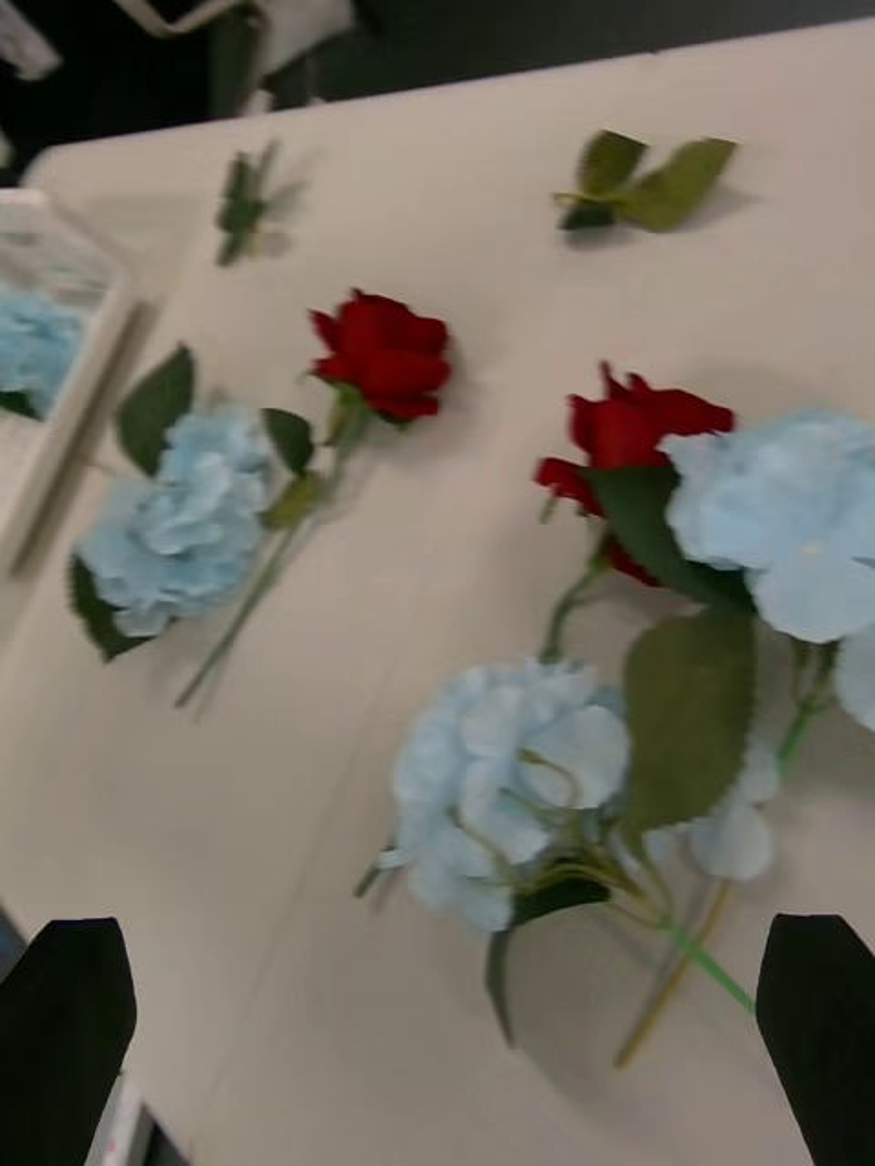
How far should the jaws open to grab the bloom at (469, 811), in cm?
6.4 cm
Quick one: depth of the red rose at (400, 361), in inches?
16.3 in
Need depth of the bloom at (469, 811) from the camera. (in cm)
25.3 cm
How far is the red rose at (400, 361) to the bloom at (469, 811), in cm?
26.5 cm
